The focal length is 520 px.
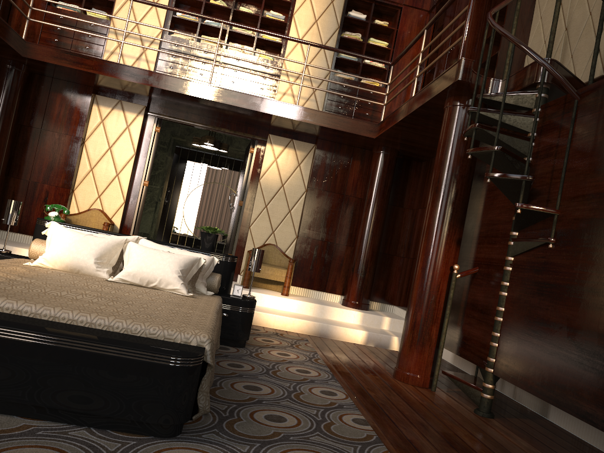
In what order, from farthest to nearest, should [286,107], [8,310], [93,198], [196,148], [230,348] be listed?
[196,148] → [93,198] → [286,107] → [230,348] → [8,310]

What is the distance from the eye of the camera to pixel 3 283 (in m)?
2.41

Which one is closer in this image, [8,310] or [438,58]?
[8,310]

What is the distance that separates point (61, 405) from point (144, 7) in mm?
5538

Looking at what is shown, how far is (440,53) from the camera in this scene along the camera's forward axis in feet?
20.1

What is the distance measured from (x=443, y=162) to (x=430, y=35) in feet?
10.8

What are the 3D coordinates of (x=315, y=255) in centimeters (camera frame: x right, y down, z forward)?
(16, 35, 638)

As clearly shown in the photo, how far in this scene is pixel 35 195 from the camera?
598 centimetres

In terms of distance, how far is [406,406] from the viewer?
10.6 feet

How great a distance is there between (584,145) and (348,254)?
374 cm

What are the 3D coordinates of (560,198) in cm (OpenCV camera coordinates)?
(150, -16, 303)

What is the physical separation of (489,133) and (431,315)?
4.54ft

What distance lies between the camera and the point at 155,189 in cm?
780

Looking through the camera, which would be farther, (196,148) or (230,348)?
(196,148)

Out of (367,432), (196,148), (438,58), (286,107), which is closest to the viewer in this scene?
(367,432)

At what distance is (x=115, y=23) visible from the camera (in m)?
6.22

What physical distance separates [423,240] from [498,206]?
0.60m

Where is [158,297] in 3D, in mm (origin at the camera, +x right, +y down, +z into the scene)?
(-834, 413, 3037)

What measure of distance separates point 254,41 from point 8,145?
3.10m

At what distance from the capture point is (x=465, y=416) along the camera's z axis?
3.27 meters

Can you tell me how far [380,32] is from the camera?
6.99 metres

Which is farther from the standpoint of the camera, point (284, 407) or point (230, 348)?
point (230, 348)

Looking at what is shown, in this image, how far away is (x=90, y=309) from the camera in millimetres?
2282
